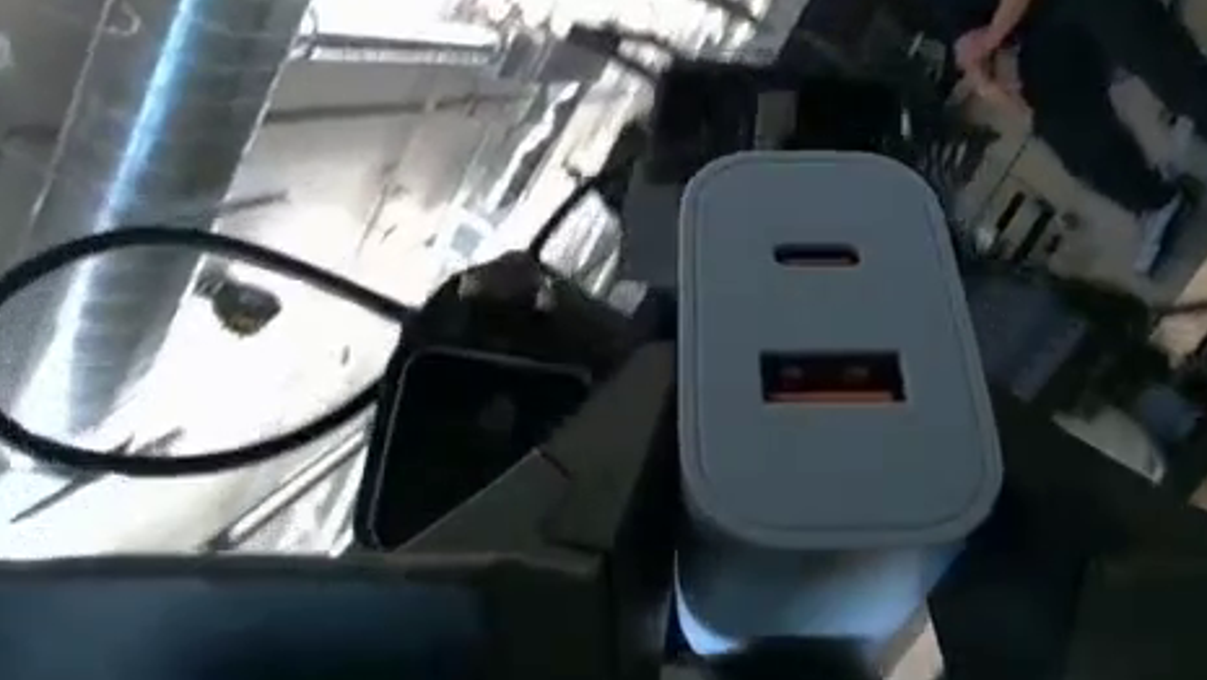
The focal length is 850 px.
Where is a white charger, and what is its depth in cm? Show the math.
Position in the image: (826, 380)
Edges: (678, 397), (987, 397)
Span in the image = 987 - 678 = 309 px
Actual span ~ 2.7 cm
Distance from the camera = focal length * actual span / span in the image = 850 * 2.7 / 309 = 7.4 cm
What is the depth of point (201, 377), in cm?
354.0
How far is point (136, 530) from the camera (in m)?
3.32
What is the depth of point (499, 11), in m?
3.88
